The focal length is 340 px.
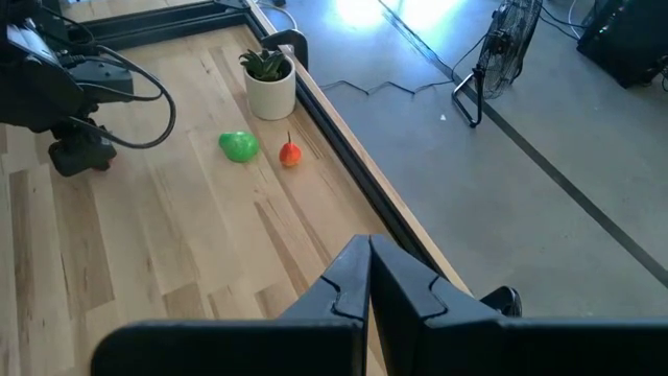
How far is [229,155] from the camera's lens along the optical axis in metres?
0.481

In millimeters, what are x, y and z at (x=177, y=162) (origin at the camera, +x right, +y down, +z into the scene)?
(-230, -38, 475)

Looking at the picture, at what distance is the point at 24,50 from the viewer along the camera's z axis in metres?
0.275

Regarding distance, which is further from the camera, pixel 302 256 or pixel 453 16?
pixel 453 16

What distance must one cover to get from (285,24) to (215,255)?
2.165 meters

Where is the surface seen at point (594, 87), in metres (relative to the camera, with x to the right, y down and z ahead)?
(1.632, -0.653, 2.143)

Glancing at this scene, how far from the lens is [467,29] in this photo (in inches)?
94.08

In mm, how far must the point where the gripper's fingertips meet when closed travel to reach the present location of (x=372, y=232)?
335

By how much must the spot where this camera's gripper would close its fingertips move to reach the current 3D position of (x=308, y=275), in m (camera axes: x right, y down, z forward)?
(-0.049, 0.084, 0.293)

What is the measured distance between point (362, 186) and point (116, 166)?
1.121ft

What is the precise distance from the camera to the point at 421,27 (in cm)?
234.7

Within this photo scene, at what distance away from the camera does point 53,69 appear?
299 mm

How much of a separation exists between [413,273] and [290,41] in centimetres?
62.2

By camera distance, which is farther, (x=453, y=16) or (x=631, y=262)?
(x=453, y=16)

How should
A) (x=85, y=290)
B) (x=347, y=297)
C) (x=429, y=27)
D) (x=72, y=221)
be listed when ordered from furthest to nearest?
(x=429, y=27)
(x=72, y=221)
(x=85, y=290)
(x=347, y=297)

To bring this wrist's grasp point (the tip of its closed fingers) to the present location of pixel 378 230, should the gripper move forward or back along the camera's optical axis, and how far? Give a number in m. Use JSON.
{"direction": "forward", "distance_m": 0.334}

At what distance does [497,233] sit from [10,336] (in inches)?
60.17

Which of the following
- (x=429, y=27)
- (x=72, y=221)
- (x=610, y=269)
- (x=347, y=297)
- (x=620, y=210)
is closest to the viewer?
(x=347, y=297)

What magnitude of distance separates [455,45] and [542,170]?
1.070 metres

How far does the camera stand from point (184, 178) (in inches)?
18.18

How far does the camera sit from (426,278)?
73 mm

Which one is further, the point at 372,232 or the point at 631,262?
the point at 631,262

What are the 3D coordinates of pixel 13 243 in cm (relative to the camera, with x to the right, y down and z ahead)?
(-38.1, 6.4, 38.8)

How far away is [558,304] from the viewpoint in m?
1.319

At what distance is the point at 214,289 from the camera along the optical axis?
1.252 ft

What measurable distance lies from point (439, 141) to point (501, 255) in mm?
644

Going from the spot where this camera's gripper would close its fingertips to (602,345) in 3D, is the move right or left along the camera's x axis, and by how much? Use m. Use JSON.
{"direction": "right", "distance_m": 0.016}
